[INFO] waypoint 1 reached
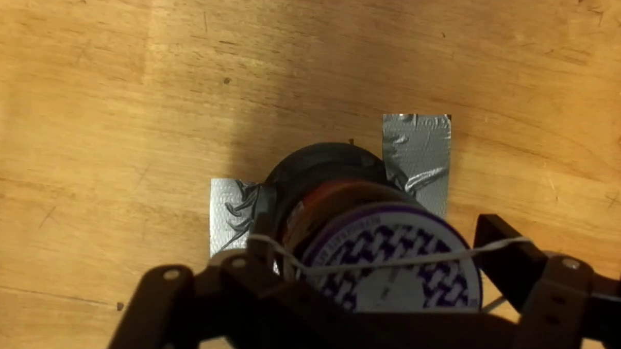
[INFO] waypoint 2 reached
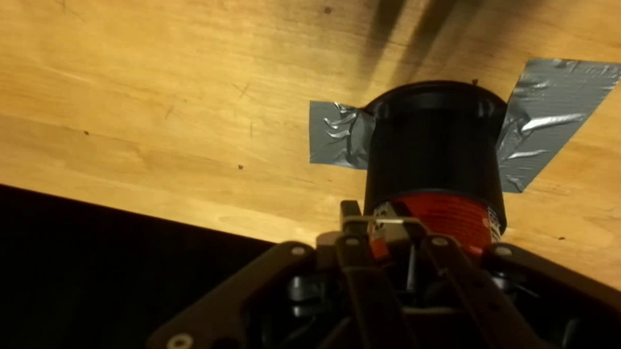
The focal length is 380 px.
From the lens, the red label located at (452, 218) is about 18.8 cm away.
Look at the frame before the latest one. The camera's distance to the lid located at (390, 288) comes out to 13.2 cm.
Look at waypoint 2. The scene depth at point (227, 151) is 30.5 cm.
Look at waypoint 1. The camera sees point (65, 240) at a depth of 24.6 cm.
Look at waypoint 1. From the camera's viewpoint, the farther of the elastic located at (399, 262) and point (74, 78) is point (74, 78).
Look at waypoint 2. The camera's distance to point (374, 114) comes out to 23.9 cm.
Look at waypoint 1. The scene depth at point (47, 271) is 24.7 cm.
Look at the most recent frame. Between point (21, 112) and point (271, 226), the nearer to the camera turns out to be point (21, 112).
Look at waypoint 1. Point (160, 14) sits 23.6 cm from the camera.
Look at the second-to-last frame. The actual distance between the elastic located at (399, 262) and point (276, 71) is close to 16.1 cm.
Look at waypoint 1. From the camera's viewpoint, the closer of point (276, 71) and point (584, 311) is point (584, 311).
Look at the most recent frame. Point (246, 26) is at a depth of 20.4 cm.
